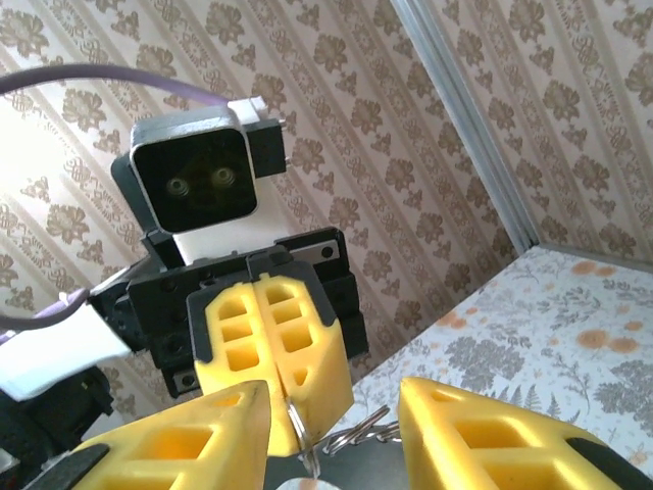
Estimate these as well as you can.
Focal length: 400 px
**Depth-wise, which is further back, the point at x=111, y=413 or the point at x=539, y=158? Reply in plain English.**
Comparing how far the point at x=111, y=413 and the point at x=539, y=158 are from the camera, the farther is the point at x=539, y=158.

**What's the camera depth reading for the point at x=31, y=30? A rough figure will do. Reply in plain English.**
Relative to the camera, the point at x=31, y=30 sits at a depth of 626 mm.

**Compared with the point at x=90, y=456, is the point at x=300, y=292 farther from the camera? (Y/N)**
Y

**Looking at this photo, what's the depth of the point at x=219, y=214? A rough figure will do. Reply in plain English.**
As far as I can tell, the point at x=219, y=214 is 170 mm from the camera.

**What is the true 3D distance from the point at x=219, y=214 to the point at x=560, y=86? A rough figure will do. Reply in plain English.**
Measured in 3D, the distance from the point at x=219, y=214 to the point at x=560, y=86 is 638 mm.

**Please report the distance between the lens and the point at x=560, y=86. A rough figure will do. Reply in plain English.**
The point at x=560, y=86 lies at roughly 607 mm from the camera.

